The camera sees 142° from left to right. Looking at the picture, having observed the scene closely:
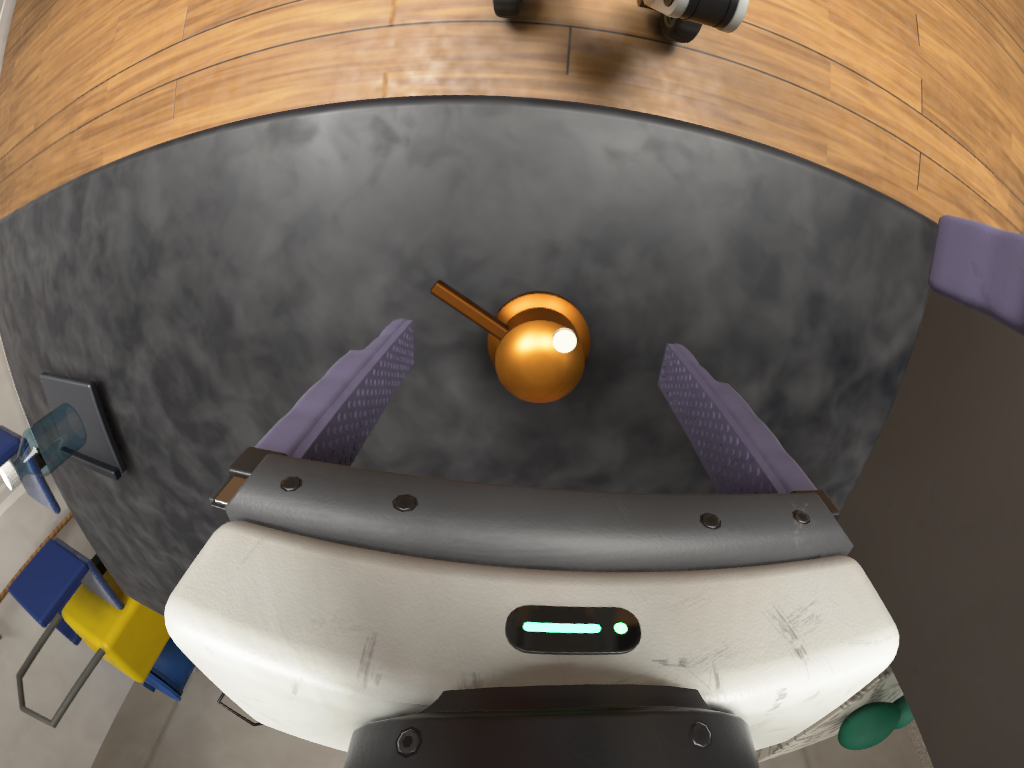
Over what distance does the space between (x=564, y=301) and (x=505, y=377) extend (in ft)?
0.189

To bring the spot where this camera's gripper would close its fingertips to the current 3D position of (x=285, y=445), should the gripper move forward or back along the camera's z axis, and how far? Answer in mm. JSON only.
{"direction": "back", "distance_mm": 108}

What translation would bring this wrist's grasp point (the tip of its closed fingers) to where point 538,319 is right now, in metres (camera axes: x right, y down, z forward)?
(0.000, -0.017, 0.005)

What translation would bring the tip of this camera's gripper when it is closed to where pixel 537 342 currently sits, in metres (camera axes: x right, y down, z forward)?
(-0.001, -0.005, 0.001)

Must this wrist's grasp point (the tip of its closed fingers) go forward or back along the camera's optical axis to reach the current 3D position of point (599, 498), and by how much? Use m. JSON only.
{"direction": "back", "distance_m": 0.130}

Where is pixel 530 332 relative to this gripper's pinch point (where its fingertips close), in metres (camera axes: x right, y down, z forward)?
(-0.005, -0.010, 0.002)

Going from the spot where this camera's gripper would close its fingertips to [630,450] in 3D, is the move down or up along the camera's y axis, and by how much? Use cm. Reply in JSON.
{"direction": "down", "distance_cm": 6.6}

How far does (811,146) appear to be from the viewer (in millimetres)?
793

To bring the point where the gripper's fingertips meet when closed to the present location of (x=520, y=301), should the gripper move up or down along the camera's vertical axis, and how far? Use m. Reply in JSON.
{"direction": "up", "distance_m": 0.032}

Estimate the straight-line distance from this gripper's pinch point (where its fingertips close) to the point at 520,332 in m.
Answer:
0.014

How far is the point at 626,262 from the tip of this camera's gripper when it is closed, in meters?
0.088

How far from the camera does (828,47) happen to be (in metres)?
0.643

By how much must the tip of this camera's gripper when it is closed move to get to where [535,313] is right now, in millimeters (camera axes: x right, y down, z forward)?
(-1, -22, 15)

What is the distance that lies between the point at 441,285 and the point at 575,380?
8.7 cm

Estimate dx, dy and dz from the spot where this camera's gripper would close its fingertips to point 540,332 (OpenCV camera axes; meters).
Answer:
(0.000, -0.010, 0.001)

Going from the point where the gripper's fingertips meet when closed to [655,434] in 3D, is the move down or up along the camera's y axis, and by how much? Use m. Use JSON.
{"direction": "down", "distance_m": 0.053}

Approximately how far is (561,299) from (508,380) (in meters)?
0.058

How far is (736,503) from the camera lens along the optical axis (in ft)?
0.250

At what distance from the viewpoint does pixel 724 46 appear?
0.707 metres

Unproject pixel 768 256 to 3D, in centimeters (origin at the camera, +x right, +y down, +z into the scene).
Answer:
(17.1, -8.5, 23.1)
